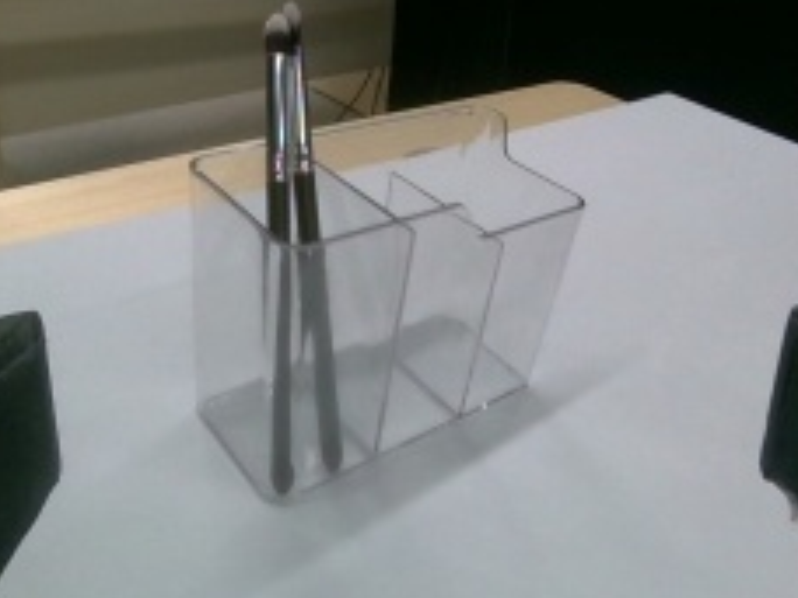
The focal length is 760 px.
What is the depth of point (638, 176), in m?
0.50
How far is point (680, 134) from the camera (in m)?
0.57
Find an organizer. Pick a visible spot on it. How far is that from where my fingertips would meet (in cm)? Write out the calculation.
Where the fingertips would meet: pixel (398, 340), depth ~ 11.4 cm
Organizer: pixel (365, 330), depth ~ 22.7 cm
Ahead = object depth - fingertip depth = 22.7 - 11.4 = 11.3 cm
Right of the fingertips ~ 0.0 cm
Down from the fingertips ~ 0.4 cm
Total distance = sqrt(ahead**2 + right**2 + down**2) = sqrt(11.3**2 + 0.0**2 + 0.4**2) = 11.3 cm
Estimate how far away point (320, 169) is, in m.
0.25
